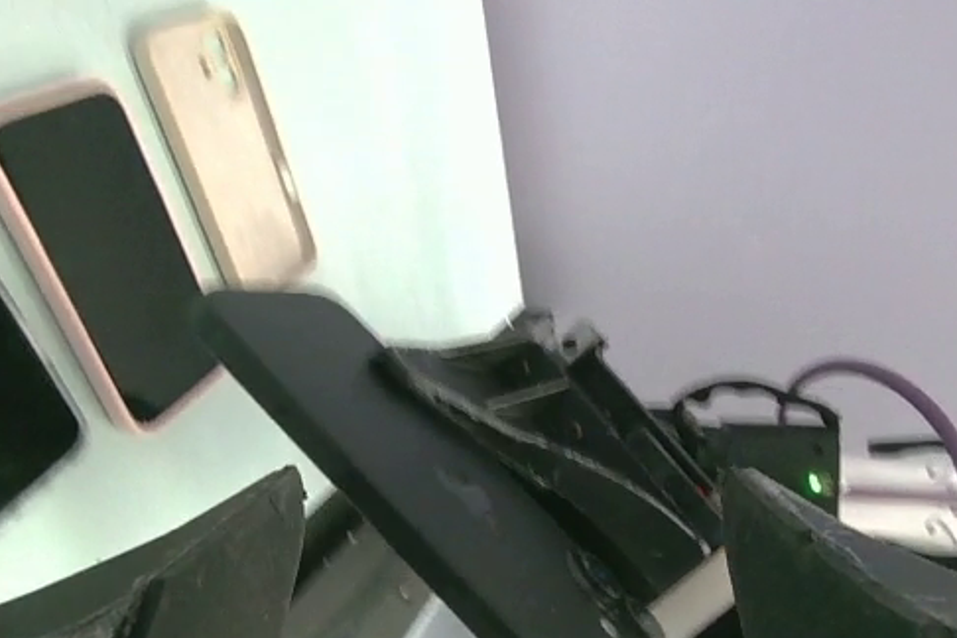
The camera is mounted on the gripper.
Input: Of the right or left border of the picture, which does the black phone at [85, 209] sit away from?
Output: Right
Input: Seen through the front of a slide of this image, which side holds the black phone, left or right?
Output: Left
